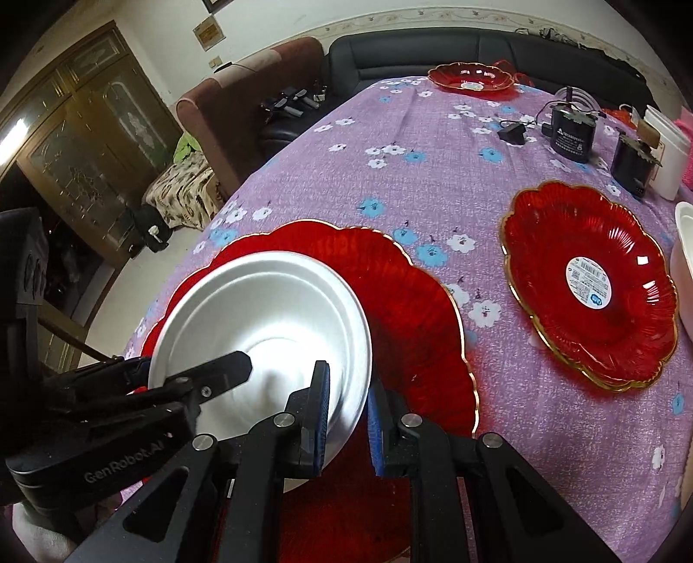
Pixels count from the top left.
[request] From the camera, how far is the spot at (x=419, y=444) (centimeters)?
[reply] The depth is 6.7 centimeters.
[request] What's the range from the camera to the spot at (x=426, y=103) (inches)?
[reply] That's 12.6 inches.
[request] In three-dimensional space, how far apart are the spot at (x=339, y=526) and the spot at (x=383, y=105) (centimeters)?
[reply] They're about 50.6 centimeters apart.
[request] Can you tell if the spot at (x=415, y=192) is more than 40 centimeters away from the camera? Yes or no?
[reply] no
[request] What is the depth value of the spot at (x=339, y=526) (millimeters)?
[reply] Maybe 105 millimeters.
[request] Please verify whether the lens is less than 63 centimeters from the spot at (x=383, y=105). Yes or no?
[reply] yes
